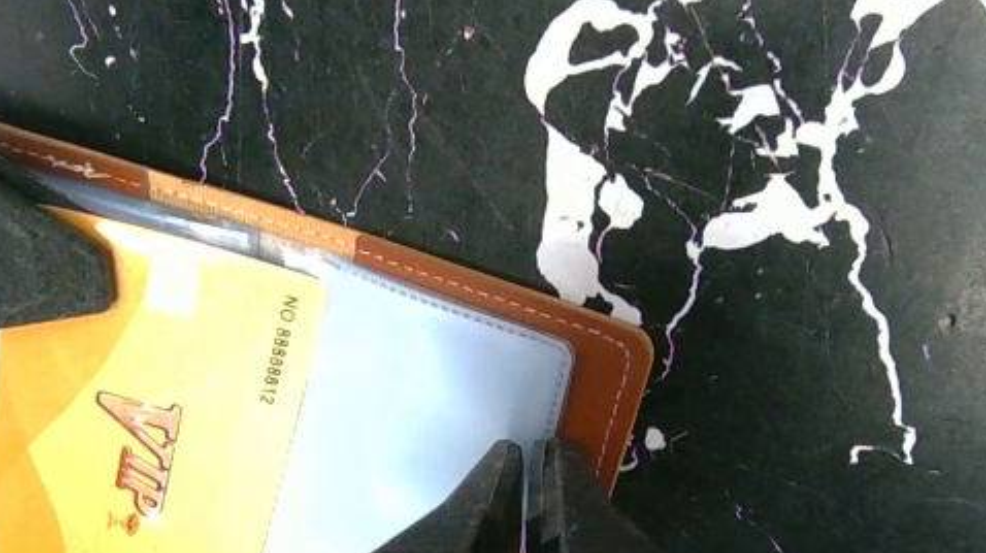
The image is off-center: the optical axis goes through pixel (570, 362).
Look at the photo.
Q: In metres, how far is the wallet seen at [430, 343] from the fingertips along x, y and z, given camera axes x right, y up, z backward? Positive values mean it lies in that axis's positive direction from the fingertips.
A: -0.018, 0.020, -0.001
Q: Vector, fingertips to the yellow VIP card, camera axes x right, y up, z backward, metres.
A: -0.077, 0.006, -0.013
